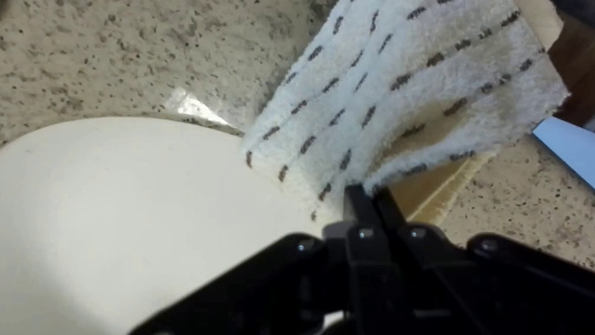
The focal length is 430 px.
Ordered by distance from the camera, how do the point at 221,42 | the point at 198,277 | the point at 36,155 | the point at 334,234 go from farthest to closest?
the point at 198,277
the point at 36,155
the point at 221,42
the point at 334,234

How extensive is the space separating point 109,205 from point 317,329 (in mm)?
219

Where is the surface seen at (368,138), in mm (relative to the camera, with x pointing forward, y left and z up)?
(168, -28, 11)

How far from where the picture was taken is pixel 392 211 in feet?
0.475

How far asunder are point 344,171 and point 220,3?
132 millimetres

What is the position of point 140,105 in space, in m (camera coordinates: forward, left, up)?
(0.266, 0.097, 0.039)

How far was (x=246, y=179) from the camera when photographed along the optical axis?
27.8 centimetres

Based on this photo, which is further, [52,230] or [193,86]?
[52,230]

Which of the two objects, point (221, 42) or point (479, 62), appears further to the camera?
point (221, 42)

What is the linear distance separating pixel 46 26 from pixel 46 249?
16.0 cm

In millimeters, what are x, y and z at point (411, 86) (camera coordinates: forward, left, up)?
(157, -41, 29)

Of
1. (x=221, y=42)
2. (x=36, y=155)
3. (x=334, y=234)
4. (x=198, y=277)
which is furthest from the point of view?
(x=198, y=277)

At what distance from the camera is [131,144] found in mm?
276

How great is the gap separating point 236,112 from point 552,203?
20.5cm

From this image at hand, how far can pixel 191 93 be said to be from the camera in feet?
0.859

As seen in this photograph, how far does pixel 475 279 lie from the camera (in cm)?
9.9

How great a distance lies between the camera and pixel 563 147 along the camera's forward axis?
26.5 centimetres

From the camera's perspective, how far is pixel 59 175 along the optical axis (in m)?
0.287

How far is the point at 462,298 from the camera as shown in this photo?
0.092 metres

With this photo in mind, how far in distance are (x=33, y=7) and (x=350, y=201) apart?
0.225 m

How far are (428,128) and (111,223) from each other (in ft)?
0.766

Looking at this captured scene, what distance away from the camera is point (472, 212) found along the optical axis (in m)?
0.276

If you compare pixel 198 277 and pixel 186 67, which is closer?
pixel 186 67
